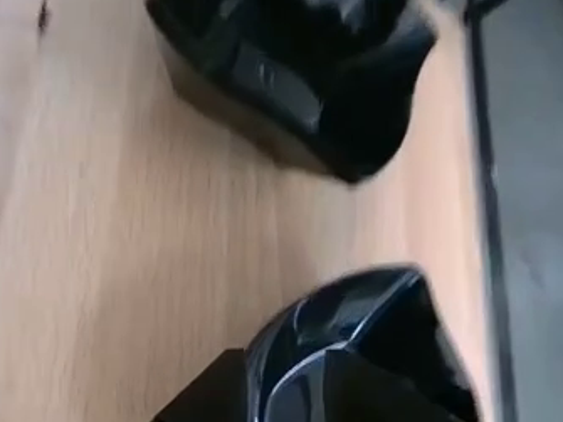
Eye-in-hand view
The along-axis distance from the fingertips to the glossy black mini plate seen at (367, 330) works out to 5.6 cm.
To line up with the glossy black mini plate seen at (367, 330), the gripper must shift right.
